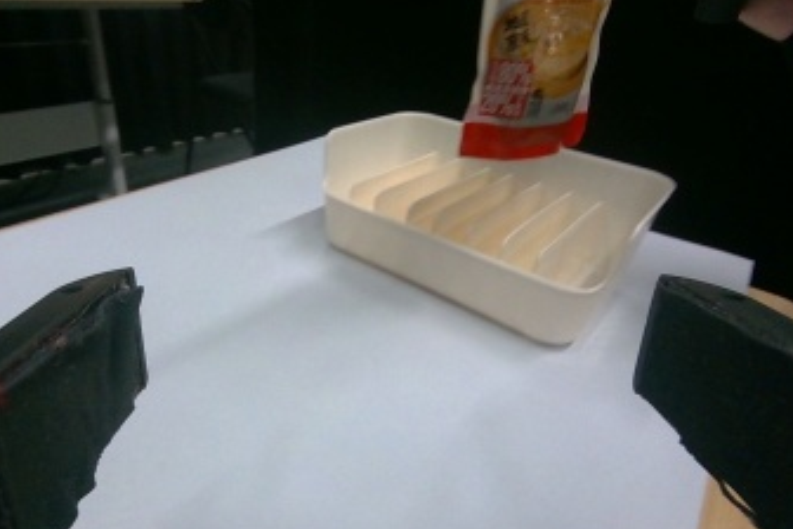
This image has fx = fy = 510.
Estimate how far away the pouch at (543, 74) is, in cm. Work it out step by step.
Real span ~ 6.4 cm
Opposite edges: (480, 64), (589, 82)
Apparent span = sqrt((589 - 480)**2 + (82 - 64)**2) = 110 px
Depth = focal length * real span / apparent span = 510 * 6.4 / 110 = 29.7 cm
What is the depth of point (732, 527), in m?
0.23
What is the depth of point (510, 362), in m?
0.32
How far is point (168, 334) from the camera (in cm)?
32.5
